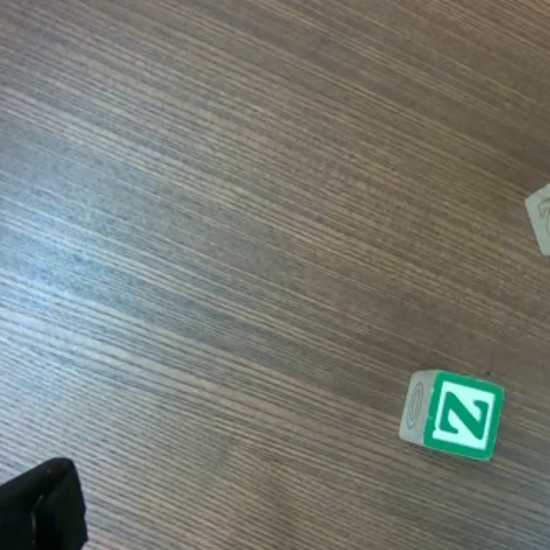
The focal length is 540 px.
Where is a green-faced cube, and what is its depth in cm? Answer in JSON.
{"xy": [452, 410], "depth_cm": 20.8}
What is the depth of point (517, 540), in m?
0.24
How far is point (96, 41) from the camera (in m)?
0.24
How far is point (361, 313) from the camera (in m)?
0.24
